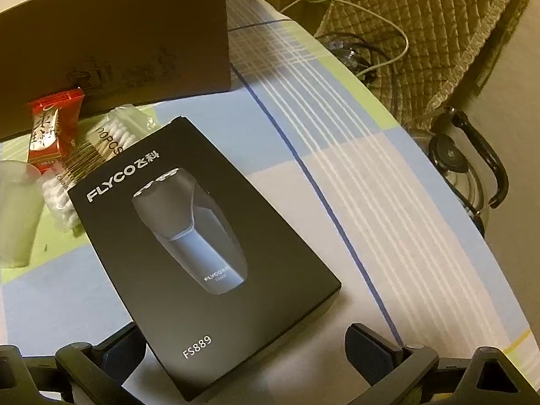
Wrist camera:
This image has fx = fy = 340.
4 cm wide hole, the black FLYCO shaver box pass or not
No.
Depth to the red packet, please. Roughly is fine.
20 cm.
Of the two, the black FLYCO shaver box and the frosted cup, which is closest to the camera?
The black FLYCO shaver box.
